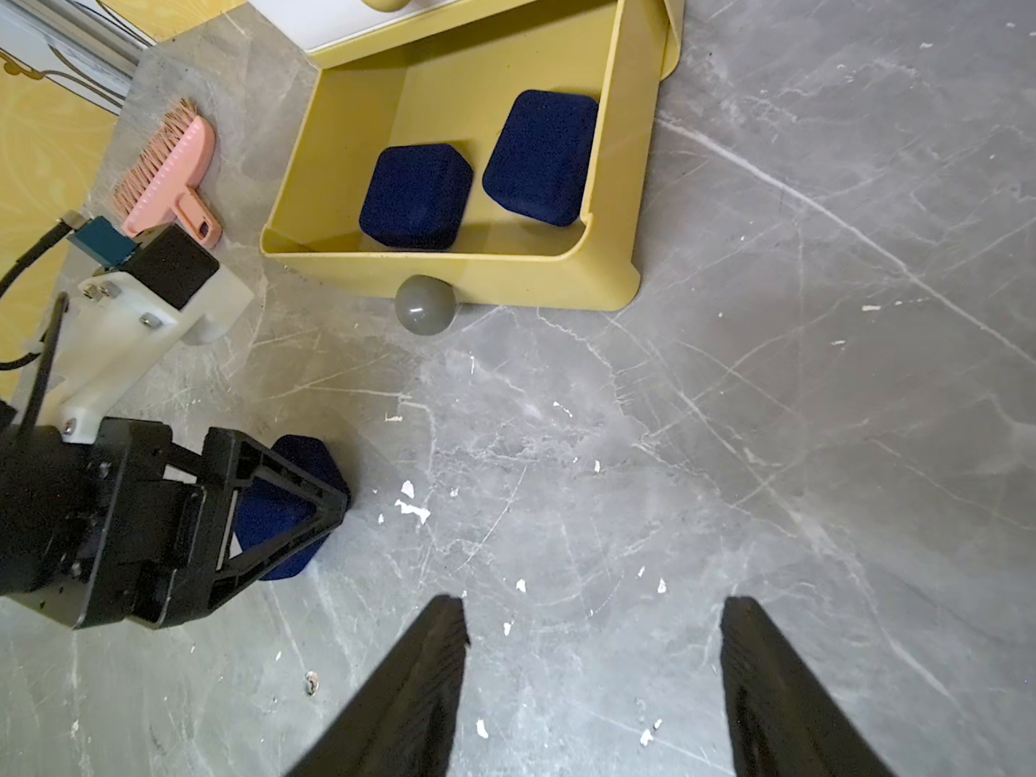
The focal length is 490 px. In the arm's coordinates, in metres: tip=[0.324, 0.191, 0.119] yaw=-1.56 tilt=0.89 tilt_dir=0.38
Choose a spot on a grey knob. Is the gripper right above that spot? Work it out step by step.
Grey knob: pixel (424, 304)
Going straight down, the gripper lands at: (702, 577)
Offset right in the image: about -0.117 m
Offset up in the image: about 0.111 m
Image right, in the arm's axes = (cos(yaw), sin(yaw)) = (cos(-1.56), sin(-1.56)) = (0.011, -1.000)
Image up, in the arm's axes = (-sin(yaw), cos(yaw)) = (1.000, 0.011)
Move = offset right * image right + offset up * image up = -0.117 * (0.011, -1.000) + 0.111 * (1.000, 0.011) = (0.110, 0.118) m
Goal = tip + move = (0.324, 0.191) + (0.110, 0.118) = (0.434, 0.309) m
Distance to move = sqrt(0.110^2 + 0.118^2) = 0.161 m
Lined up (within 0.02 m)? 0.161 >= 0.02, so no
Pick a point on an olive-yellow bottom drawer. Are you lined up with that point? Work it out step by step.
Olive-yellow bottom drawer: pixel (446, 264)
Going straight down, the gripper lands at: (702, 577)
Offset right in the image: about -0.094 m
Offset up in the image: about 0.120 m
Image right, in the arm's axes = (cos(yaw), sin(yaw)) = (cos(-1.56), sin(-1.56)) = (0.011, -1.000)
Image up, in the arm's axes = (-sin(yaw), cos(yaw)) = (1.000, 0.011)
Move = offset right * image right + offset up * image up = -0.094 * (0.011, -1.000) + 0.120 * (1.000, 0.011) = (0.119, 0.095) m
Goal = tip + move = (0.324, 0.191) + (0.119, 0.095) = (0.443, 0.286) m
Distance to move = sqrt(0.119^2 + 0.095^2) = 0.152 m
Lined up (within 0.02 m)? 0.152 >= 0.02, so no
